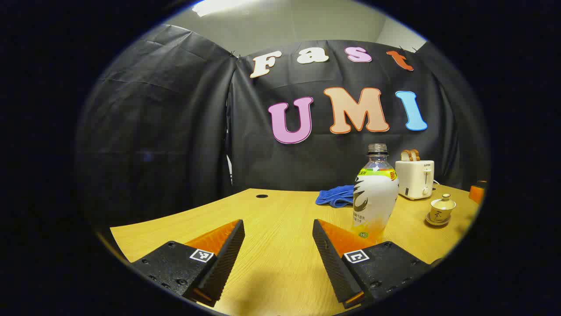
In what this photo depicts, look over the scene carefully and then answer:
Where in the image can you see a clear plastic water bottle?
(374, 193)

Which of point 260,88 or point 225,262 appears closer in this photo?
point 225,262

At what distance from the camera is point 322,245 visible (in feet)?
0.327

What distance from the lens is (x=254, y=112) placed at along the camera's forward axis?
3.015 ft

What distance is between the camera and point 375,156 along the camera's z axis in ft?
0.512

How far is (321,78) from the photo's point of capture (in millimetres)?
763

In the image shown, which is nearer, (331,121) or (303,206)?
(303,206)

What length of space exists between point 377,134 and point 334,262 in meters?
0.848

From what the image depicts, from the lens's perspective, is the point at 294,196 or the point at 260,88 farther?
the point at 260,88

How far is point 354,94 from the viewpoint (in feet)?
2.272

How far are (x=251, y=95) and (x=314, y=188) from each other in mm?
859

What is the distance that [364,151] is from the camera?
0.710 m

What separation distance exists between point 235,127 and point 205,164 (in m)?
0.340

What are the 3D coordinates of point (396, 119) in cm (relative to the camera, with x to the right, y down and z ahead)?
(71.5, -29.5, 61.6)

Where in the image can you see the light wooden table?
[280,210]

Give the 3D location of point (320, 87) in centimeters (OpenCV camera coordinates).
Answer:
(25.1, -53.3, 76.7)

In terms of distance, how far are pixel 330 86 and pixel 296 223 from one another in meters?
0.878

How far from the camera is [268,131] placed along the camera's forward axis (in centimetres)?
91.6

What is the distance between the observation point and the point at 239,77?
0.948 m
